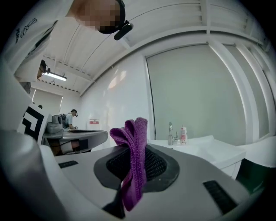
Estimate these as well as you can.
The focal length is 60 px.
> Does the point at (168, 96) appear deeper in the image than the tap at pixel (171, 133)? (Y/N)
Y
> please estimate depth for the small bottle at pixel (184, 134)
about 0.588 m
> From the camera's point of view, is the point at (104, 80) or the point at (149, 58) farther away?
the point at (104, 80)
